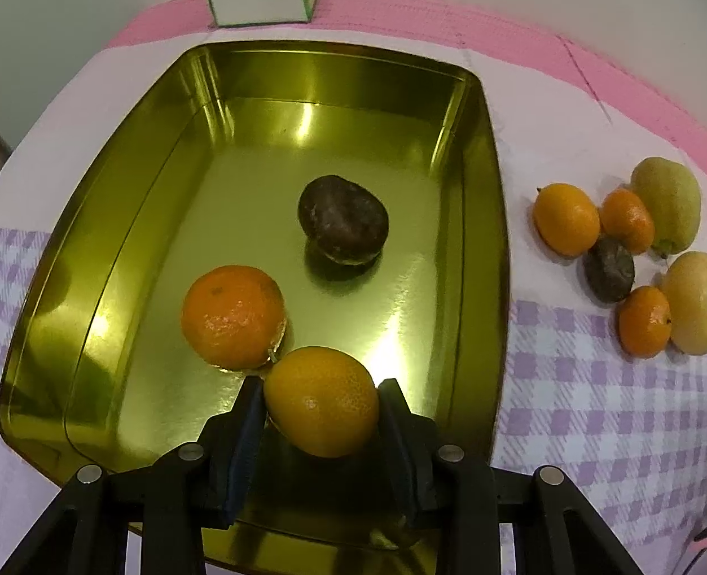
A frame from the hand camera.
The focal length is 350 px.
Q: From this vantage point, how far off is the gold tin at (137,230) (cm)?
A: 15.7 centimeters
Q: Not the pixel distance, the real one: how far is the gold tin at (137,230) from the orange at (321,401) (cm)?
A: 13.4 centimeters
Q: Verify: the orange at (321,401) has smaller depth from the camera than the spot at (332,37). Yes or no?
A: Yes
Q: Say the depth of the spot at (89,533). Report lengths in cm.
A: 4.0 centimeters
Q: Determine the distance from the spot at (229,220) to the spot at (603,275). Report lengths in cm.
A: 19.8 centimeters
Q: Which one is less deep in the scene, the spot at (603,275) or the spot at (352,24)?
A: The spot at (603,275)
Q: Camera distance of the spot at (138,374) (cm)?
A: 13.2 centimeters
Q: how far away is the spot at (332,37) from the spot at (352,24)
Report lengths in cm.
A: 3.8 centimeters
